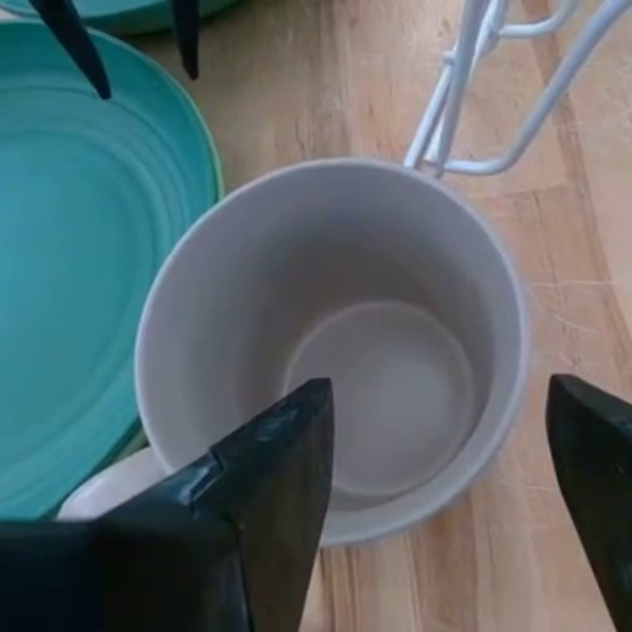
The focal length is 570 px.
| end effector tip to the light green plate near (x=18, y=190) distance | 28.6 cm |
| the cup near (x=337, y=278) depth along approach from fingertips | 11.0 cm |
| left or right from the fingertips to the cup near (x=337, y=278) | Left |
